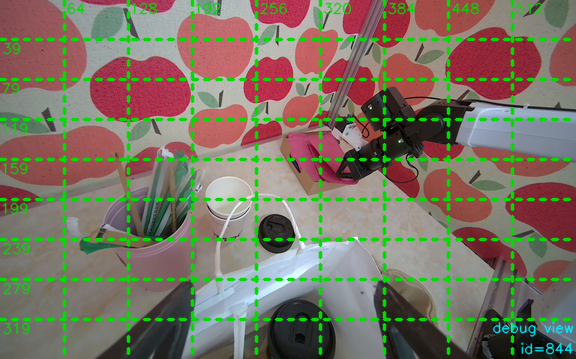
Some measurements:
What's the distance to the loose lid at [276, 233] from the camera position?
18.4 inches.

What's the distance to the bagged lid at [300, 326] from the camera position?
10.4 inches.

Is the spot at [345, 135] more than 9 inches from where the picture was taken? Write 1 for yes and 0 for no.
1

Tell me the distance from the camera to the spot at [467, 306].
19.1 inches.

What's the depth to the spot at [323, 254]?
8.8 inches.

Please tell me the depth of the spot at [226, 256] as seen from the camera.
17.1 inches.

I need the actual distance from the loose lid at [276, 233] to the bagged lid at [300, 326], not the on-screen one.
8.5 inches.

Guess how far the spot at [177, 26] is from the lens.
16.1 inches.

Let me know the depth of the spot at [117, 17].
13.8 inches.

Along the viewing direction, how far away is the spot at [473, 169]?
23.7 inches.

